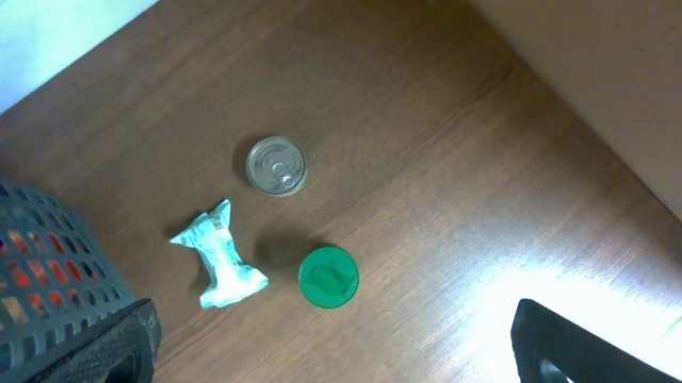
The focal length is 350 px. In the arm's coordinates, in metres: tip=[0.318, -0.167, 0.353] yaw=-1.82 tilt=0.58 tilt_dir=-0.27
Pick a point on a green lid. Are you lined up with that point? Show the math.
Green lid: at (327, 272)
Spot straight below the gripper: (334, 263)
Gap right in the picture: about -0.008 m
Gap up in the picture: about -0.009 m
Picture right, in the arm's axes = (cos(yaw), sin(yaw)) = (cos(-1.82), sin(-1.82)) = (-0.247, -0.969)
Picture up, in the arm's axes = (-sin(yaw), cos(yaw)) = (0.969, -0.247)
Move = gap right * picture right + gap up * picture up = -0.008 * (-0.247, -0.969) + (-0.009) * (0.969, -0.247) = (-0.007, 0.010) m
Goal = tip + move = (0.318, -0.167) + (-0.007, 0.010) = (0.311, -0.157) m
Distance to move = sqrt((-0.007)^2 + 0.010^2) = 0.012 m
Lined up (within 0.02 m)? 0.012 < 0.02, so yes
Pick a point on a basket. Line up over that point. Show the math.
Basket: at (65, 288)
Spot straight below the gripper: (334, 263)
Gap right in the picture: about -0.261 m
Gap up in the picture: about -0.025 m
Picture right, in the arm's axes = (cos(yaw), sin(yaw)) = (cos(-1.82), sin(-1.82)) = (-0.247, -0.969)
Picture up, in the arm's axes = (-sin(yaw), cos(yaw)) = (0.969, -0.247)
Move = gap right * picture right + gap up * picture up = -0.261 * (-0.247, -0.969) + (-0.025) * (0.969, -0.247) = (0.040, 0.259) m
Goal = tip + move = (0.318, -0.167) + (0.040, 0.259) = (0.358, 0.092) m
Distance to move = sqrt(0.040^2 + 0.259^2) = 0.262 m
Lined up before the move (within 0.02 m)? 0.262 >= 0.02, so no
